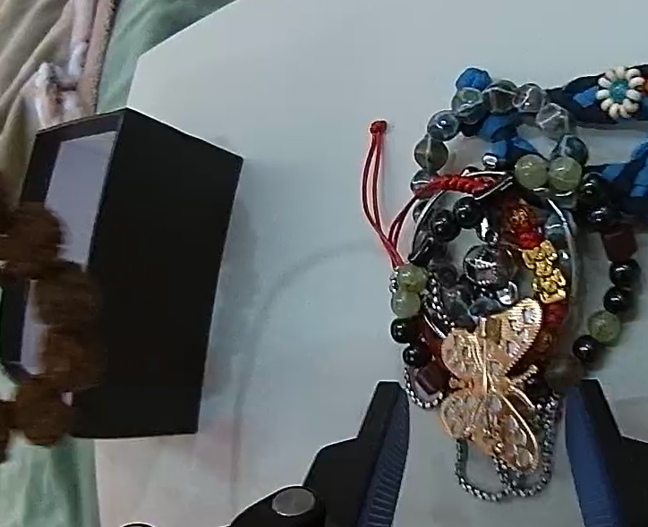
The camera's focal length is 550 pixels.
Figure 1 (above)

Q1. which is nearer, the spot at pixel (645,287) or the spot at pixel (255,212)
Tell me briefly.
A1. The spot at pixel (645,287) is closest.

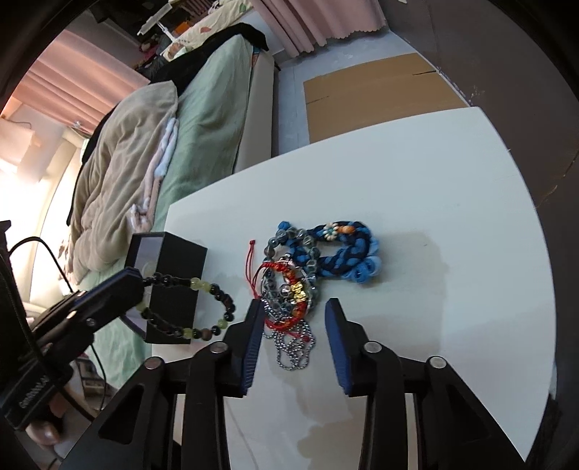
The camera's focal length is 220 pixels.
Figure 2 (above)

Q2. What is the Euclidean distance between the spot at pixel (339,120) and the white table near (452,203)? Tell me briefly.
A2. Close to 81.0 cm.

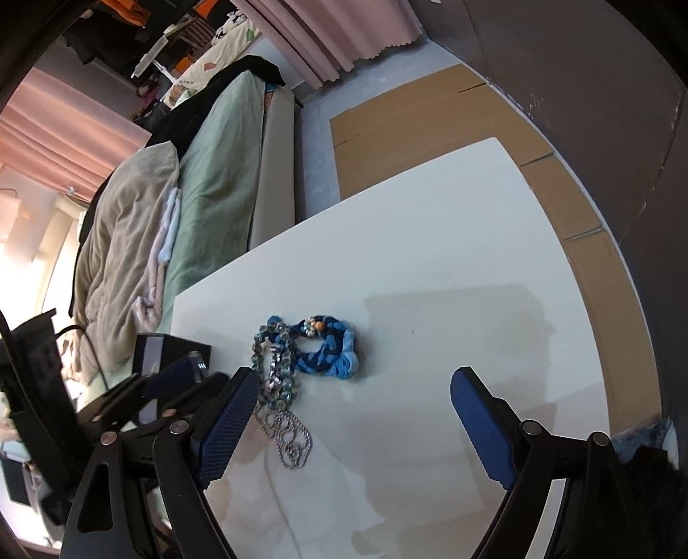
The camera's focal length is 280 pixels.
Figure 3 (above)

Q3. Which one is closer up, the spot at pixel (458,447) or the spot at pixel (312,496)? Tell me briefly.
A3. It's the spot at pixel (458,447).

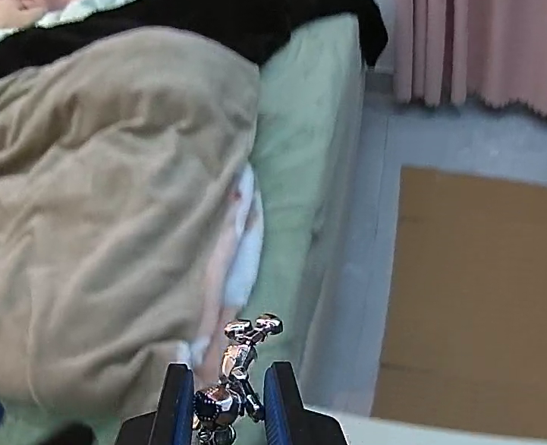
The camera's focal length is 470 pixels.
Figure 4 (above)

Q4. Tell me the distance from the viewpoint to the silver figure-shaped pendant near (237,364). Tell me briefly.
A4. 13.3 cm from the camera.

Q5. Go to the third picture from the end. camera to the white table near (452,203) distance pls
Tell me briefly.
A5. 13.0 cm from the camera.

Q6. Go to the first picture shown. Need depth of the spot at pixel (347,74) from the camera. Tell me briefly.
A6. Looks like 19.6 cm.

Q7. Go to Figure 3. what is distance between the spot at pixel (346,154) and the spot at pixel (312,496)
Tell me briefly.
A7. roughly 102.4 cm

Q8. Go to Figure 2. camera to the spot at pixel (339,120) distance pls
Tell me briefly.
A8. About 77.7 cm from the camera.

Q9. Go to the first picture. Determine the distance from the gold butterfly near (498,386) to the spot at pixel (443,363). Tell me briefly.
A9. Looks like 1.7 cm.

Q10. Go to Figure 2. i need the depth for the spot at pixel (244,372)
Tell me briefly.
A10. The camera is 7.0 cm from the spot at pixel (244,372).

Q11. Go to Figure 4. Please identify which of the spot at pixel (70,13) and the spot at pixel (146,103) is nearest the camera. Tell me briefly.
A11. The spot at pixel (146,103), it seems.

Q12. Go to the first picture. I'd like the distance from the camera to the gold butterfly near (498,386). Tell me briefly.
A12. Roughly 12.6 cm from the viewpoint.

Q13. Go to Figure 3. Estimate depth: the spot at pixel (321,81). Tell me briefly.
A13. Its depth is about 120.6 cm.

